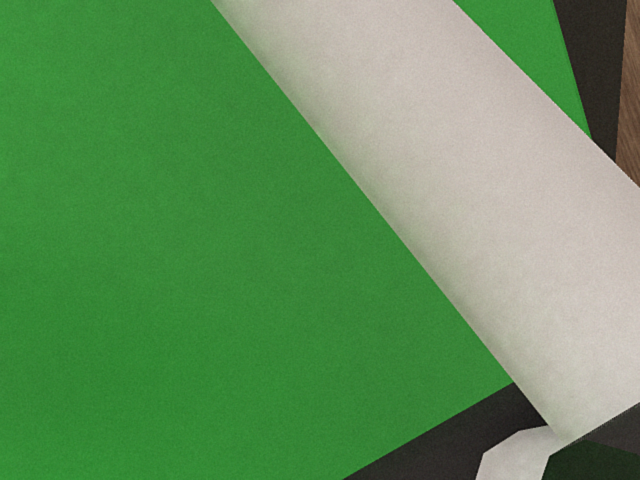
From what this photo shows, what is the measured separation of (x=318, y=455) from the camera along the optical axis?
33.54 inches

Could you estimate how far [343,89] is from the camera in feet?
2.104

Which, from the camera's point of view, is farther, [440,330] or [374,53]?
[440,330]

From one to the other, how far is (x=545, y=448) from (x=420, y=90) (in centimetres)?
11.6

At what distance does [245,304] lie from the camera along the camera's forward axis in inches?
36.40

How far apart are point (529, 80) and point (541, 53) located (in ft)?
1.478

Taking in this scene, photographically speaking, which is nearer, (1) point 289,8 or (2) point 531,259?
(2) point 531,259

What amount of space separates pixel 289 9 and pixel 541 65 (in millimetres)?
400

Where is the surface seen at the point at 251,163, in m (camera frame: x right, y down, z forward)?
(-0.032, -0.035, 1.003)

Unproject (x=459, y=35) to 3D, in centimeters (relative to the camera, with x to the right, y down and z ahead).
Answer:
(4.1, -6.0, 63.6)

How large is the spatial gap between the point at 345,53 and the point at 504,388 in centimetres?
11.1

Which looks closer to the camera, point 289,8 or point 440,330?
point 289,8

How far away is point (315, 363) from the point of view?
0.894 m

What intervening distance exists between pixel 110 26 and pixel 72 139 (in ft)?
0.318

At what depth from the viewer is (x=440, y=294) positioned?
926mm

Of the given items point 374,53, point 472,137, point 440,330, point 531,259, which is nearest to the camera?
point 531,259

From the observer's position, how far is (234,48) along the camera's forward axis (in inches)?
42.45

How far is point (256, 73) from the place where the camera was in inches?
41.75

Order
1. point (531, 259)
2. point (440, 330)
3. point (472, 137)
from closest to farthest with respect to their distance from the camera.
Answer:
point (531, 259) → point (472, 137) → point (440, 330)

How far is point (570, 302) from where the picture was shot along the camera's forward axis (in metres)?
0.537

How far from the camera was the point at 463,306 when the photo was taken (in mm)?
585

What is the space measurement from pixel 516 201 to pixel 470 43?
8.0 cm

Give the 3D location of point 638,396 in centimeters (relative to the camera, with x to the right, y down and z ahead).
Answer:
(7.4, 3.7, 50.9)
